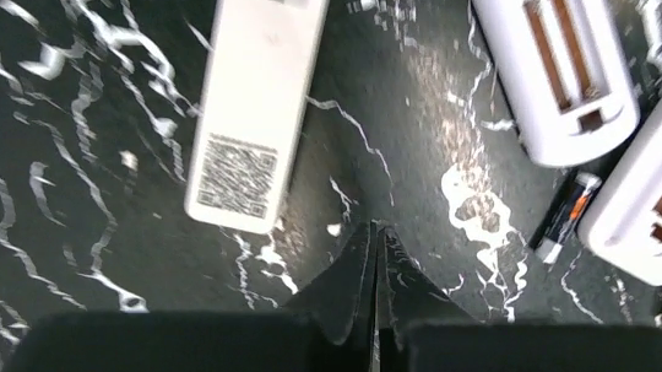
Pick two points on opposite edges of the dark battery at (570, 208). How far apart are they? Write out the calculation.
True size ~ 4.2 cm
Opposite edges: (541, 258), (591, 173)
Size in pixels = sqrt((591 - 541)**2 + (258 - 173)**2) = 99 px
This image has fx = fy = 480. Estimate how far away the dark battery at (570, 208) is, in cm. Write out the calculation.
Distance from the camera = focal length * true size / size in pixels = 480 * 4.2 / 99 = 20.4 cm
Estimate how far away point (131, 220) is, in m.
0.204
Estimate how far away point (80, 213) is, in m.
0.202
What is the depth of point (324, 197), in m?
0.206
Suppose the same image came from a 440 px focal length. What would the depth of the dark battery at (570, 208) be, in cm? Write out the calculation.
Distance from the camera = focal length * true size / size in pixels = 440 * 4.2 / 99 = 18.7 cm
